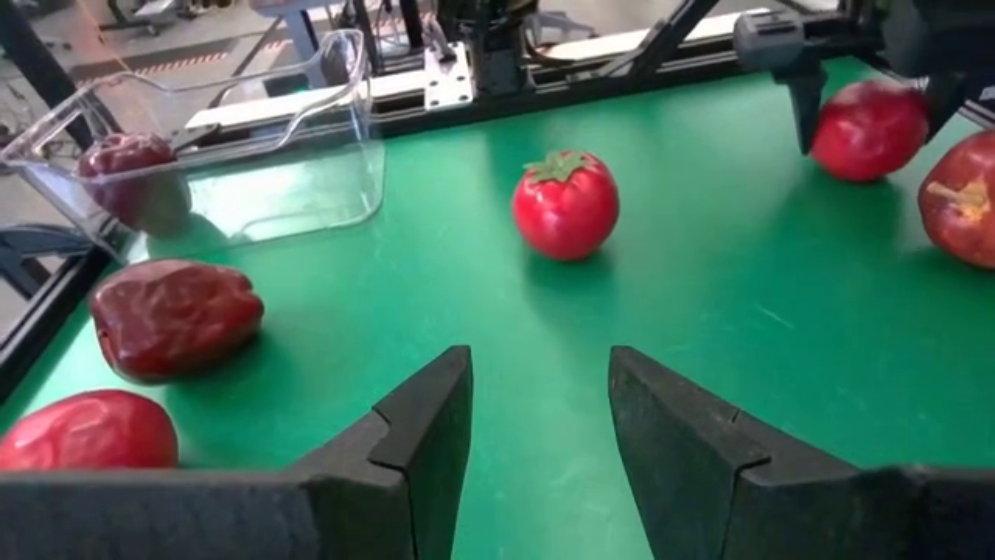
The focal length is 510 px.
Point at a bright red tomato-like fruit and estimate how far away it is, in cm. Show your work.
Pixel: (872, 131)
Opposite edges: (869, 81), (869, 181)
Size in the image = 181 - 81 = 100 px
True size ≈ 6.6 cm
Depth = focal length · true size / size in the image = 510 · 6.6 / 100 = 33.7 cm
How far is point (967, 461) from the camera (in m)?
0.21
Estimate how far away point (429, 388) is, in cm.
8.3
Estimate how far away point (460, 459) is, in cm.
9.1
